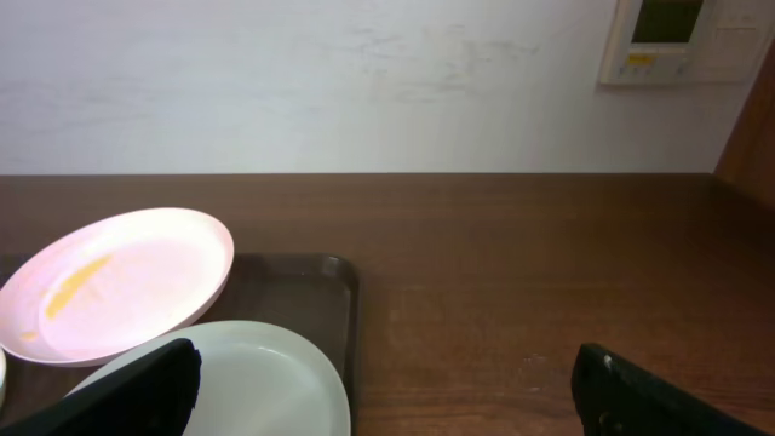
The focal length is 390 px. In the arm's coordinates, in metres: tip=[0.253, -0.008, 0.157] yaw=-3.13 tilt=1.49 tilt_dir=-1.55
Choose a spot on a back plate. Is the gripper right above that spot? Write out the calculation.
Back plate: pixel (115, 281)
Spot straight below the gripper: below the image
Offset right in the image ≈ -0.259 m
Offset up in the image ≈ 0.226 m
Image right, in the arm's axes = (cos(yaw), sin(yaw)) = (cos(-3.13), sin(-3.13)) = (-1.000, -0.012)
Image up, in the arm's axes = (-sin(yaw), cos(yaw)) = (0.012, -1.000)
Move = offset right × image right + offset up × image up = -0.259 × (-1.000, -0.012) + 0.226 × (0.012, -1.000) = (0.262, -0.223) m
New position = tip + move = (0.253, -0.008) + (0.262, -0.223) = (0.515, -0.231) m
Length of the move = √(0.262² + (-0.223)²) = 0.344 m
Lined up (within 0.02 m)? 0.344 ≥ 0.02, so no
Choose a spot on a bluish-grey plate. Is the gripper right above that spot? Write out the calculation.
Bluish-grey plate: pixel (260, 376)
Spot straight below the gripper: below the image
Offset right in the image ≈ -0.090 m
Offset up in the image ≈ 0.124 m
Image right, in the arm's axes = (cos(yaw), sin(yaw)) = (cos(-3.13), sin(-3.13)) = (-1.000, -0.012)
Image up, in the arm's axes = (-sin(yaw), cos(yaw)) = (0.012, -1.000)
Move = offset right × image right + offset up × image up = -0.090 × (-1.000, -0.012) + 0.124 × (0.012, -1.000) = (0.091, -0.123) m
New position = tip + move = (0.253, -0.008) + (0.091, -0.123) = (0.344, -0.131) m
Length of the move = √(0.091² + (-0.123)²) = 0.153 m
Lined up (within 0.02 m)? 0.153 ≥ 0.02, so no
